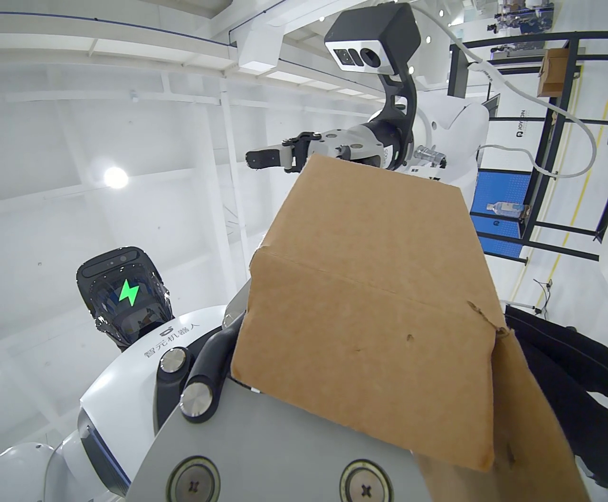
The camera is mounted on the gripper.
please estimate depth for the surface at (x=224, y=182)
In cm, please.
386.8 centimeters, roughly.
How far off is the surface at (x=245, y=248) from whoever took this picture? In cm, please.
About 431.4 centimeters from the camera.
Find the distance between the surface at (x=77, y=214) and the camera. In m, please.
Somewhere near 2.788 meters.
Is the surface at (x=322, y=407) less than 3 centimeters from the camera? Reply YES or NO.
NO
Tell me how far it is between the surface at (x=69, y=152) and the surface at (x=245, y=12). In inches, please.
Around 108.0 inches, point to point.
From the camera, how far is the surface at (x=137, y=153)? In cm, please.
It's 301.4 centimeters away.
